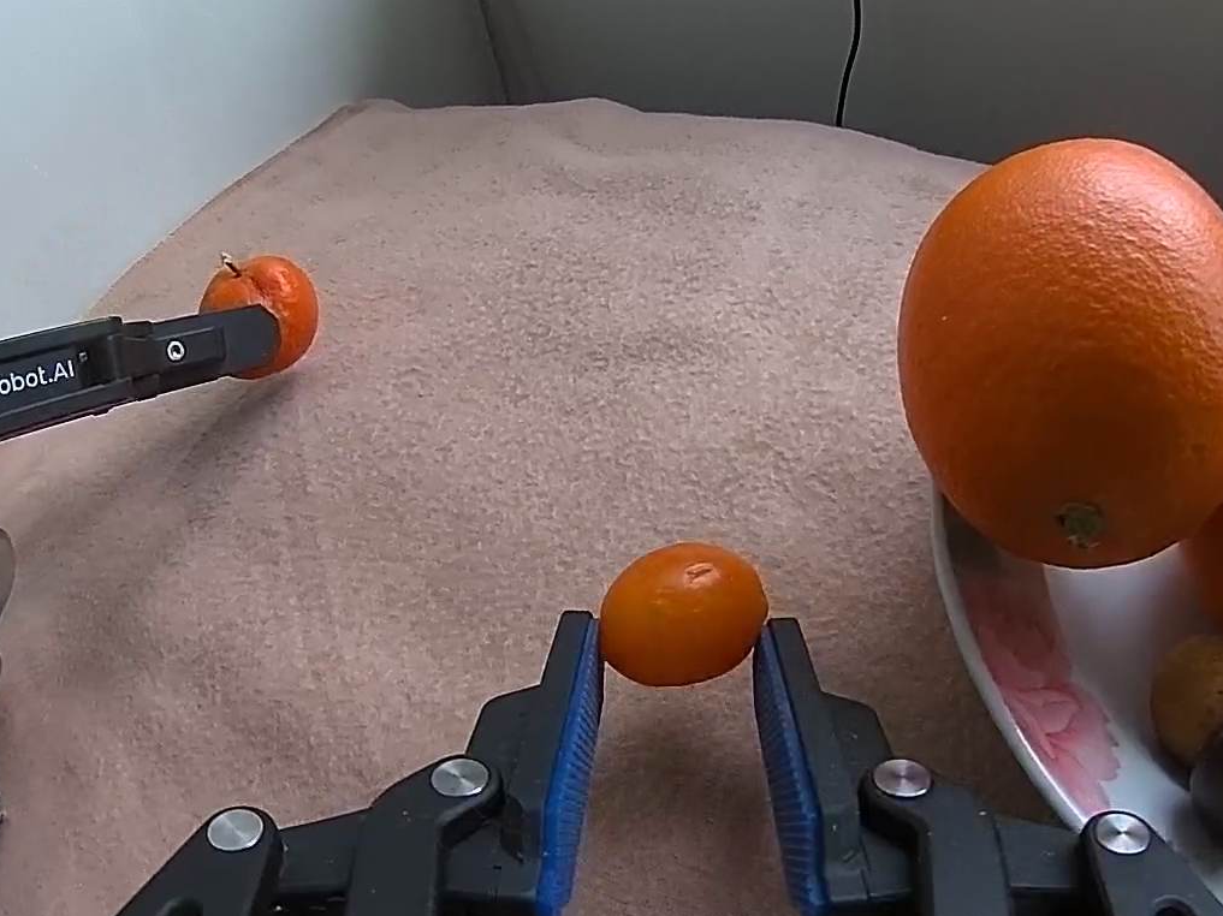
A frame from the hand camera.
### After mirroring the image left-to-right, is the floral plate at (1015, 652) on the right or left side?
left

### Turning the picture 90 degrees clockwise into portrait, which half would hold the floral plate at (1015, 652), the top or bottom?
bottom

